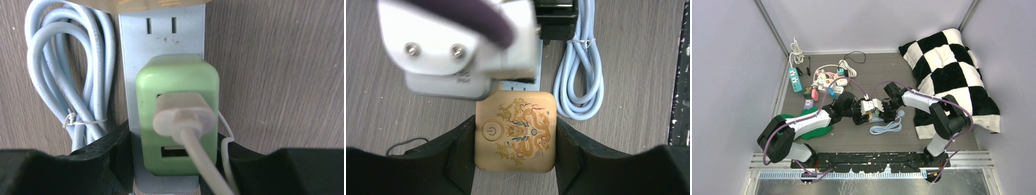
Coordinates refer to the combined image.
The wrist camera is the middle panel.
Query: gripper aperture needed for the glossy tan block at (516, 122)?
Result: 5.3 centimeters
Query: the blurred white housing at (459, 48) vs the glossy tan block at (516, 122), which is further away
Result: The glossy tan block
